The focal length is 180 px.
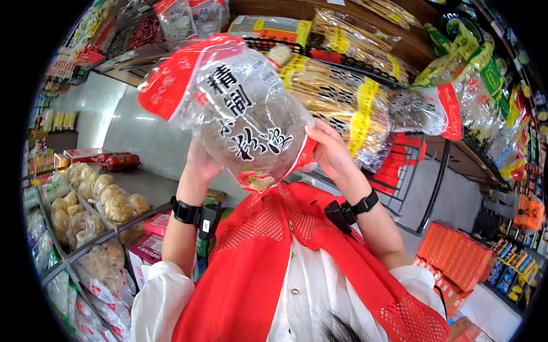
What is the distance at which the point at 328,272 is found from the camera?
0.659ft

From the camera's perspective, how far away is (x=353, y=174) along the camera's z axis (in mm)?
290

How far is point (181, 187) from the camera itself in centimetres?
27.0

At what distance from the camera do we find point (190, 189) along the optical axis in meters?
0.273

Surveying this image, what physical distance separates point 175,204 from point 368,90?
55.9cm

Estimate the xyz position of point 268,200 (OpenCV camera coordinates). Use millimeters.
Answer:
(-51, 40, 400)

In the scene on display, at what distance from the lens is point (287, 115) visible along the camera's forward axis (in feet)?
0.879

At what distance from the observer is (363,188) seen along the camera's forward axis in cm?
29.9

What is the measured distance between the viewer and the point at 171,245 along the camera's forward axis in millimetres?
265

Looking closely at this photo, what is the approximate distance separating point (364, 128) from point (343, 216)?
10.40 inches

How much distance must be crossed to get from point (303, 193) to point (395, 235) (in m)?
0.281

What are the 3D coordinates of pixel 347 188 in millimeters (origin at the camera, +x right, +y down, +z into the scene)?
(103, 10, 306)

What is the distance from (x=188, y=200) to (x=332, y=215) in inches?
10.24

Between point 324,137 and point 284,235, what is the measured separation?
179mm

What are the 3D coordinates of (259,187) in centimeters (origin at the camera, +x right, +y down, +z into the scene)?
(-5.2, 0.6, 29.8)

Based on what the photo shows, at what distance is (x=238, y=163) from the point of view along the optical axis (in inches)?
10.75

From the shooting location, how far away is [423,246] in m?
1.485
